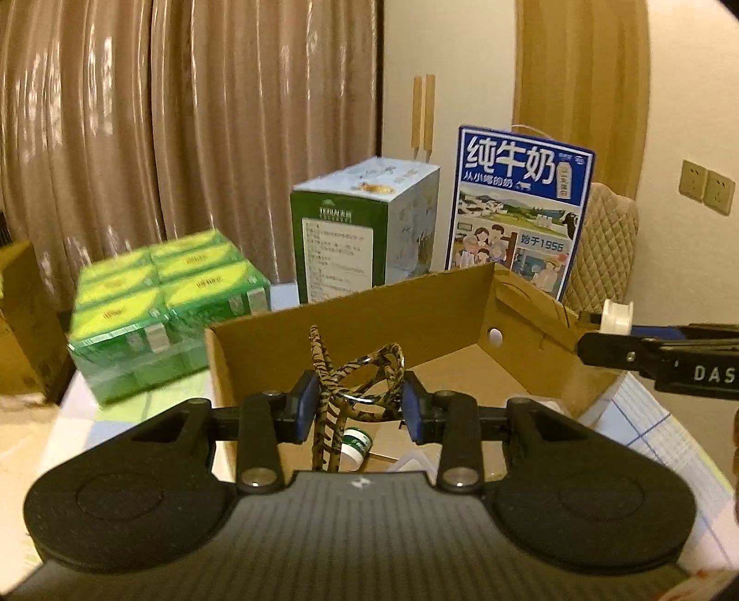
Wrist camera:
Determine the distance from the green-and-blue milk case at pixel (365,231) to the spot at pixel (173,27).
Answer:
1.21 meters
So how far away from us is the green-and-blue milk case at pixel (365,231) in this picture?
Answer:
0.38 meters
Which one is less deep in the scene, the tall blue milk case at pixel (517,208) or the small green-and-white jar at pixel (357,443)?
Answer:
the small green-and-white jar
How much distance separates the camera from the spot at pixel (519,115)?
Answer:
0.53 meters
Of the spot at pixel (171,191) and the open cardboard box at pixel (351,319), which is a longer way from the camera?
Answer:
the spot at pixel (171,191)
Determine whether the spot at pixel (179,452) is positioned farther from the camera than the spot at pixel (436,408). True or false?
Answer:
false
